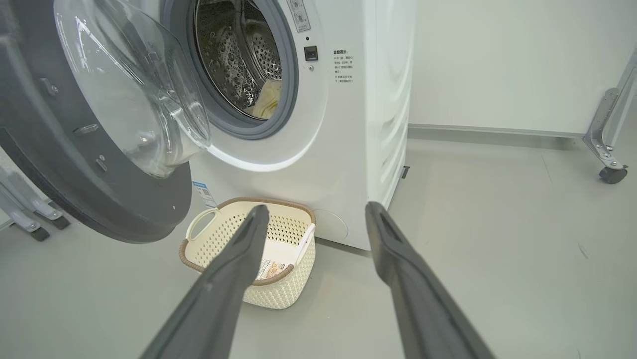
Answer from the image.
**Which of the point at x=529, y=98 and the point at x=342, y=77 is the camera farther from?
A: the point at x=342, y=77
B: the point at x=529, y=98**
B

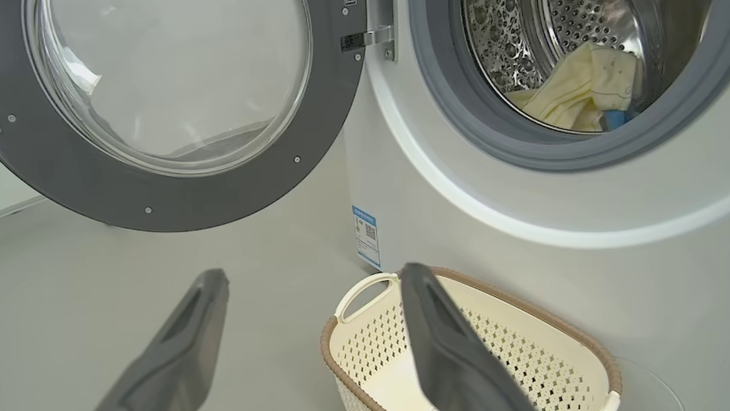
**Which of the point at x=597, y=351 and the point at x=374, y=60 is the camera farther from?
A: the point at x=597, y=351
B: the point at x=374, y=60**
B

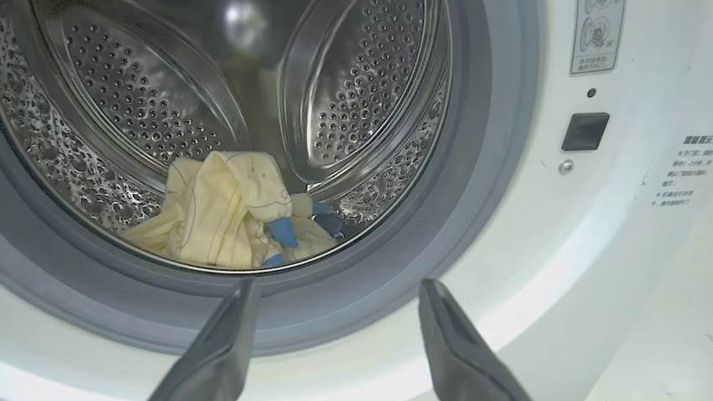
**Which of the point at x=342, y=178 and the point at x=95, y=233 is the camera farther from?
A: the point at x=95, y=233
B: the point at x=342, y=178**
B

